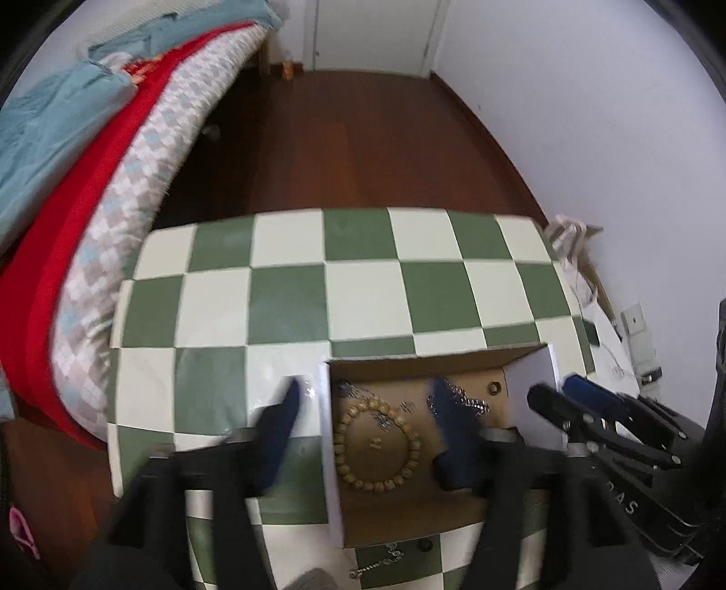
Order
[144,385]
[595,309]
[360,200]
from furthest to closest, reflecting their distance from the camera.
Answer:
1. [360,200]
2. [595,309]
3. [144,385]

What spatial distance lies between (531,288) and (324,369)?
27.3 centimetres

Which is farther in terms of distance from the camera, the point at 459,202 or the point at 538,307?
the point at 459,202

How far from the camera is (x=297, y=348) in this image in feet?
0.776

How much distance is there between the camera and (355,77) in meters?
1.421

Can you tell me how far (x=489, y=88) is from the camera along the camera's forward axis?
1.021 metres

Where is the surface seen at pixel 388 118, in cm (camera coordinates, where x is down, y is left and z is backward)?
(-97.5, -11.9, -118.7)

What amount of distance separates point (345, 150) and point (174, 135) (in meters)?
0.787

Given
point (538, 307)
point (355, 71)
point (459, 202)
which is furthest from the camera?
point (355, 71)

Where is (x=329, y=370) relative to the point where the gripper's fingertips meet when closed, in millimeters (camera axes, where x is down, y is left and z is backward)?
(7, 24, -54)

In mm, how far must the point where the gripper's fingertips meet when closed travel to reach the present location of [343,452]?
111

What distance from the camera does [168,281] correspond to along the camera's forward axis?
0.243 meters

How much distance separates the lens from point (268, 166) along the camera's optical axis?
94.3 cm

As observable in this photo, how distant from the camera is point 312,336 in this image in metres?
0.243

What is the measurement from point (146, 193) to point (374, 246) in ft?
1.229

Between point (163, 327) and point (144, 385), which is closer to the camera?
point (144, 385)

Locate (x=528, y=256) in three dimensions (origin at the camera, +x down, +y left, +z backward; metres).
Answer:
(-0.069, -0.216, -0.320)

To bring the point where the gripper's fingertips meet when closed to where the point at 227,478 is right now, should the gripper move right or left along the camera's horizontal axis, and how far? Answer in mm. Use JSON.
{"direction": "left", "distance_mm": 39}

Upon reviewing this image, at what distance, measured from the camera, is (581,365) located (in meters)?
0.267

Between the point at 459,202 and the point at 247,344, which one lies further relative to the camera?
the point at 459,202

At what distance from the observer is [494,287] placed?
0.952ft

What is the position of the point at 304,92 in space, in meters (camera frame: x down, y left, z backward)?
(-1.275, 0.359, -1.249)

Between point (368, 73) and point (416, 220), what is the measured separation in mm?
1985

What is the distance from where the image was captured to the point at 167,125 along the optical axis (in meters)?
0.360

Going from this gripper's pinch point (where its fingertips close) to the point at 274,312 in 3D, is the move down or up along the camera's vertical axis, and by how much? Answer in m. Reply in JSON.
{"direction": "up", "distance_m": 0.031}

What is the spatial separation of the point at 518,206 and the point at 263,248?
1177 millimetres

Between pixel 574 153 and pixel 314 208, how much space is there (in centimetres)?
98.2
